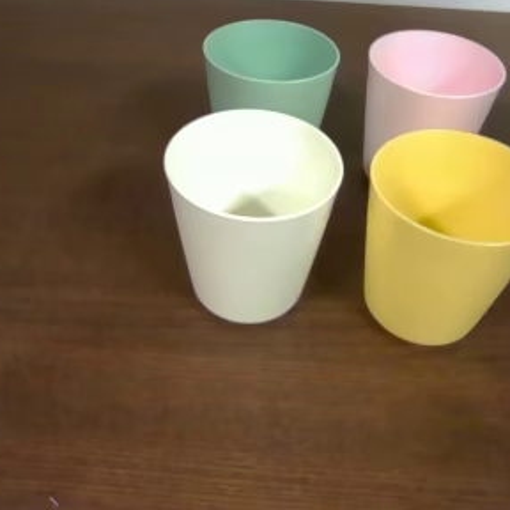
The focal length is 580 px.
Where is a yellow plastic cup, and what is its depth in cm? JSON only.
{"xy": [463, 197], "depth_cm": 28.7}
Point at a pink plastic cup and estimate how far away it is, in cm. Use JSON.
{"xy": [436, 75], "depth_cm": 36.0}
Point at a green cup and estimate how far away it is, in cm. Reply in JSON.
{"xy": [270, 57], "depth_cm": 36.7}
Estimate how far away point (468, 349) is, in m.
0.282
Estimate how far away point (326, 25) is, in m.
0.552
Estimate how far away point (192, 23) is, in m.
0.547
